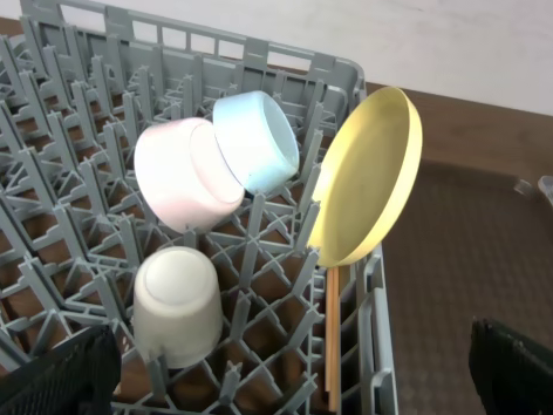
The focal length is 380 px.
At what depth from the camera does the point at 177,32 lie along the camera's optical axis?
0.541 m

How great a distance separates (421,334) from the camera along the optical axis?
1.290ft

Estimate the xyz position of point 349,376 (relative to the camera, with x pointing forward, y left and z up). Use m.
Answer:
(0.333, -0.065, -0.150)

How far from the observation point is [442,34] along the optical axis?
62.3 centimetres

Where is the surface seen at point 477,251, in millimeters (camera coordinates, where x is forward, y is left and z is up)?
(479, -259, -57)

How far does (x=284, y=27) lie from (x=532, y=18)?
40.2 cm

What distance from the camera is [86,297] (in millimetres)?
353

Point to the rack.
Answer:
[16,172]

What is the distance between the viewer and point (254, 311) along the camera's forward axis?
37.5 centimetres

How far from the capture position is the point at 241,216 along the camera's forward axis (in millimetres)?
439

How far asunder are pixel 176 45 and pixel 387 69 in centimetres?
36.4

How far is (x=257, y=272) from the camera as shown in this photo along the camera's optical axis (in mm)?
391

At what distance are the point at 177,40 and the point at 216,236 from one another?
316 millimetres

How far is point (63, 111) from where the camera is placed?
50.7 cm

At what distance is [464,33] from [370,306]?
533 mm

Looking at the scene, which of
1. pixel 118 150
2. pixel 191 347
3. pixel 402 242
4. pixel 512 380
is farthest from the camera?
pixel 402 242

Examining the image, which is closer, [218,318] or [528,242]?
[218,318]

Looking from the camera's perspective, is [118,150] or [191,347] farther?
[118,150]
